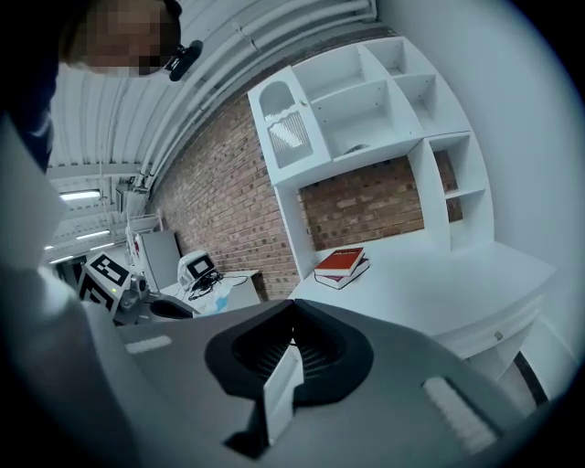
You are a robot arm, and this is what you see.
> Point to a red book, then give the depth in centimeters.
<340, 264>, 56.3 centimeters
> Which would the camera see as farther away: the spot at pixel <244, 295> or the spot at pixel <235, 187>?
spot at pixel <235, 187>
> distance from camera to the spot at pixel <257, 261>? [centimeters] Digits only.
120.2
